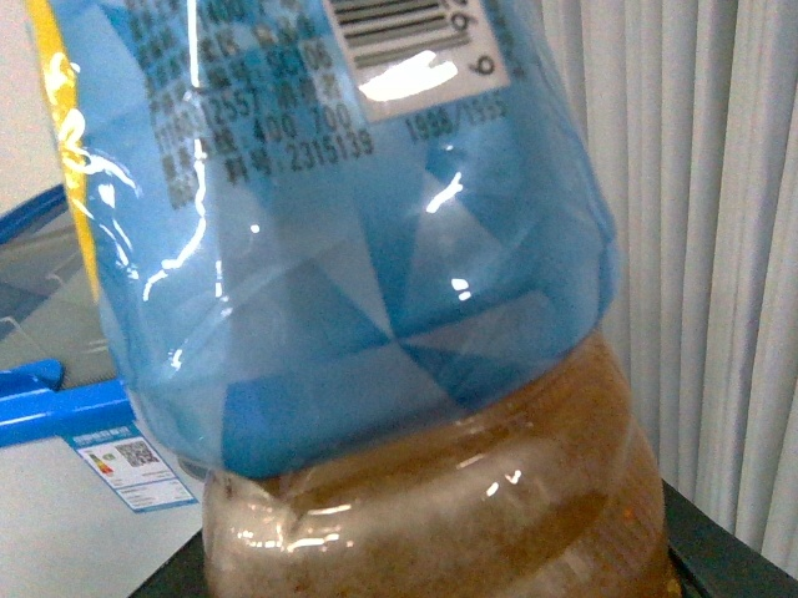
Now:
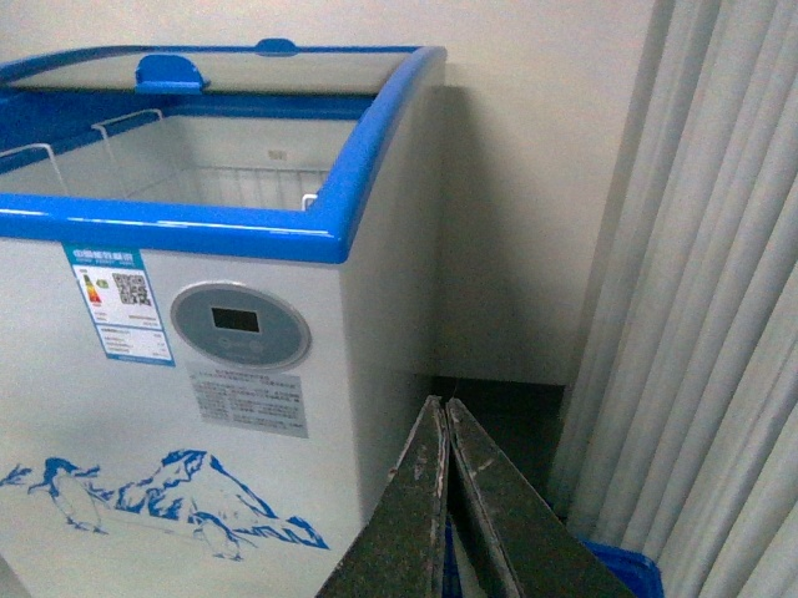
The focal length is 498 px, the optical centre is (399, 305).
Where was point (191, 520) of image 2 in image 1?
out of view
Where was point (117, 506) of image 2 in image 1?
out of view
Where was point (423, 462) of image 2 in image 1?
on the gripper
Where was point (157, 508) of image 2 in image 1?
out of view
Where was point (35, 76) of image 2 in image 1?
out of view
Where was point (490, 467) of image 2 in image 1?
on the gripper
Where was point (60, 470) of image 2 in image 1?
out of view
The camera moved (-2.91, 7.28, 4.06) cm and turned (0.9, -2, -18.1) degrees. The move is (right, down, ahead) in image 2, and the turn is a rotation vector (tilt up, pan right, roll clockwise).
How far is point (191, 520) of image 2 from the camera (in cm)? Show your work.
Match in image 1: out of view, so can't triangulate
Depth ≈ 53.6 cm
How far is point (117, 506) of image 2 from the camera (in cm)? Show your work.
Match in image 1: out of view, so can't triangulate
Depth ≈ 55.1 cm
